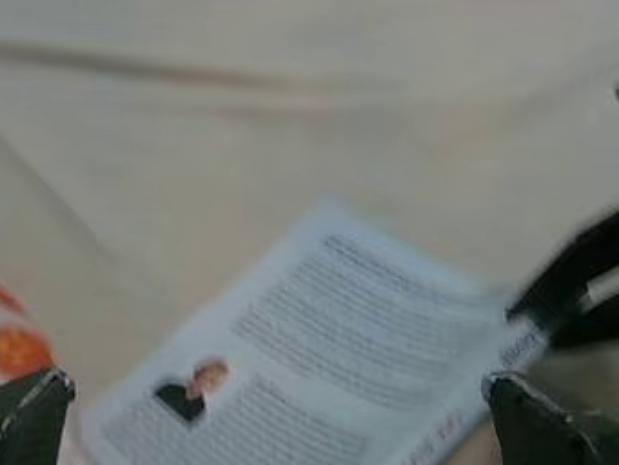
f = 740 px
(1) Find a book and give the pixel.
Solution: (322, 409)
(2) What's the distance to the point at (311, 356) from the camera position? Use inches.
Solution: From the viewpoint of this photo, the point at (311, 356) is 13.2 in away.
